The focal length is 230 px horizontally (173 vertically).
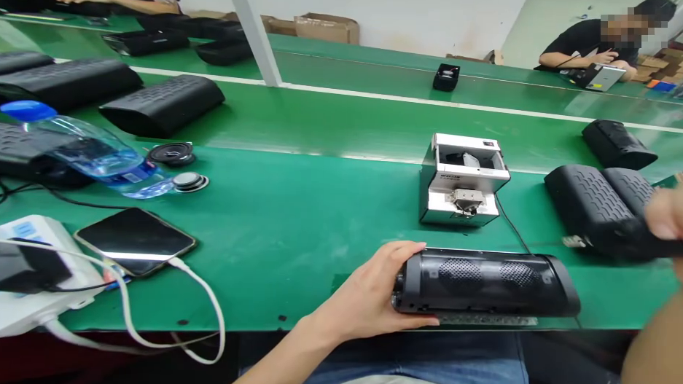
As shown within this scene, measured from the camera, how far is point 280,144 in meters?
0.635

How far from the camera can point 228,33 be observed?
3.583ft

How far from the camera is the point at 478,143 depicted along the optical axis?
368 mm

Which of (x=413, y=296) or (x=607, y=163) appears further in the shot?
(x=607, y=163)

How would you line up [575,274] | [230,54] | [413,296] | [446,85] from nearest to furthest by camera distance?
[413,296], [575,274], [446,85], [230,54]

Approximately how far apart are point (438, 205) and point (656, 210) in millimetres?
276

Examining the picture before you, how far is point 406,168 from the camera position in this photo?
52.1 cm

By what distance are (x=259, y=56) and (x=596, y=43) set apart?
1803 mm

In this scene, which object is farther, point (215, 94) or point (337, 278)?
point (215, 94)

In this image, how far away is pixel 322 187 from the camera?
503mm

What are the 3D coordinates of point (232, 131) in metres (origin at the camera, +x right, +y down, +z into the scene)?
(-0.287, -0.230, 0.728)

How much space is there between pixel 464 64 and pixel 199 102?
4.741 ft

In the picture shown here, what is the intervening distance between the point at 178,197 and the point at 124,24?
1.731 meters

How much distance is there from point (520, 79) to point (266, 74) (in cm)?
146.7

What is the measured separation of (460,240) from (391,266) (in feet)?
0.588

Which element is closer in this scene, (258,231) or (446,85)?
(258,231)

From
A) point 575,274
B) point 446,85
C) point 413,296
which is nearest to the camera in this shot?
point 413,296

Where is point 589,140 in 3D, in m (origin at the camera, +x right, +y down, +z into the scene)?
(0.811, -0.214, 0.534)

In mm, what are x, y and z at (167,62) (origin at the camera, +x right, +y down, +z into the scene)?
(-670, -703, 1074)

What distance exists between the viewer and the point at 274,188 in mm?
516

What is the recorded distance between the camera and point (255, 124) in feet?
2.510

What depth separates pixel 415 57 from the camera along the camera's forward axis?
1128 millimetres

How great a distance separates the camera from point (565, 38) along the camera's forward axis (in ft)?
3.034
